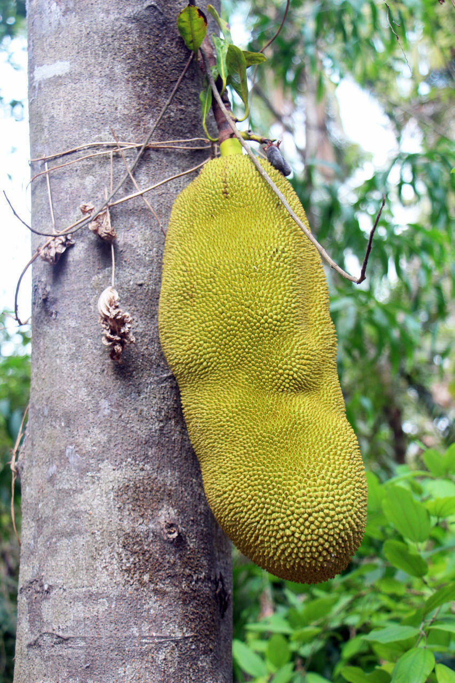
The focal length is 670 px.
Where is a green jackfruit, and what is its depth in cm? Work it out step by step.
Position in the image: (261, 373)
Edge pixels: (213, 161), (309, 581)
Size in pixels = √((309 − 213)² + (581 − 161)²) = 431 px
Actual size ≈ 47.5 cm
Depth = focal length × actual size ÷ size in pixels = 670 × 47.5 ÷ 431 = 73.8 cm
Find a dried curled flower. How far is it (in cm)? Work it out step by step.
Position in the image: (114, 323)
Edge pixels: (107, 287), (121, 361)
Size in pixels = √((121 − 107)² + (361 − 287)²) = 75 px
Actual size ≈ 8.5 cm
Depth = focal length × actual size ÷ size in pixels = 670 × 8.5 ÷ 75 = 75.9 cm
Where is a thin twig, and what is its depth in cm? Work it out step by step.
Position in the image: (273, 185)
Edge pixels: (199, 48), (355, 282)
Size in pixels = √((355 − 199)² + (282 − 48)²) = 281 px
Actual size ≈ 31.1 cm
Depth = focal length × actual size ÷ size in pixels = 670 × 31.1 ÷ 281 = 74.2 cm
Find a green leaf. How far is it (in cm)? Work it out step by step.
Position in the image: (238, 73)
Edge pixels: (231, 45), (246, 117)
Size in pixels = √((246 − 231)² + (117 − 45)²) = 74 px
Actual size ≈ 9.6 cm
Depth = focal length × actual size ÷ size in pixels = 670 × 9.6 ÷ 74 = 86.9 cm
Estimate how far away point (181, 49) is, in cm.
88.1
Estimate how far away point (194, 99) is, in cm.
89.4
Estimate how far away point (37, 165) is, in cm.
85.7
